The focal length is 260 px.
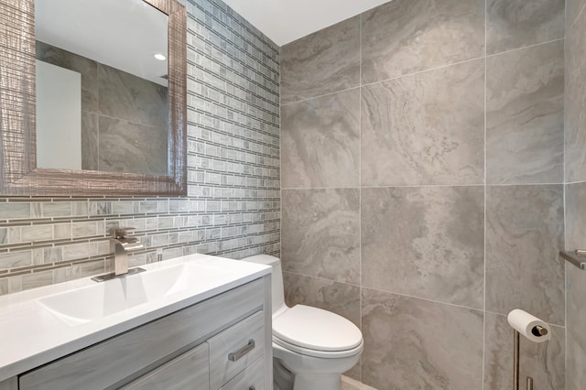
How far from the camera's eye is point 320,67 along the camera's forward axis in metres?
1.81

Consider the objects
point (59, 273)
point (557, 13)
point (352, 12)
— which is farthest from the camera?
point (352, 12)

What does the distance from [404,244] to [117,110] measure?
5.16 ft

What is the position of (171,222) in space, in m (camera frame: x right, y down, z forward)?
(-0.59, 0.13, 1.26)

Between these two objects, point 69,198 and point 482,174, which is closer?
point 69,198

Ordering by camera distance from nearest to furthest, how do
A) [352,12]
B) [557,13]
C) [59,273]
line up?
[59,273]
[557,13]
[352,12]

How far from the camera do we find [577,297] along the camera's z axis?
1046 millimetres

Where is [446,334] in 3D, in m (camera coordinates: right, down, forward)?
(0.83, 0.75, 1.40)

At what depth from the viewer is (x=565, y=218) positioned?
1158 mm

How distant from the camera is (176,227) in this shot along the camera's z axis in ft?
4.19

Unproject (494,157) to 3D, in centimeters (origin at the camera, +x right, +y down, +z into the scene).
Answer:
(100, -19, 129)

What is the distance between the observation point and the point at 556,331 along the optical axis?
118 cm

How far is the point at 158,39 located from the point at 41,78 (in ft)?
1.69

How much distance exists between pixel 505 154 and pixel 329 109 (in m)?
1.01

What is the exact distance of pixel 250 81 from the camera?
1717 mm

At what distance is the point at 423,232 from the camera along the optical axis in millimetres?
1461

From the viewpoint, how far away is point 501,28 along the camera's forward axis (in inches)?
50.2

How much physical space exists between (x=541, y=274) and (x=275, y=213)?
1.50 metres

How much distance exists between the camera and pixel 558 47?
3.84 ft

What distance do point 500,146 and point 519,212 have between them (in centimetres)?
33

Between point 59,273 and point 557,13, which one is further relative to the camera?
point 557,13

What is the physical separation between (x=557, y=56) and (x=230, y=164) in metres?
1.68

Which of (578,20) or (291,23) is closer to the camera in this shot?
(578,20)
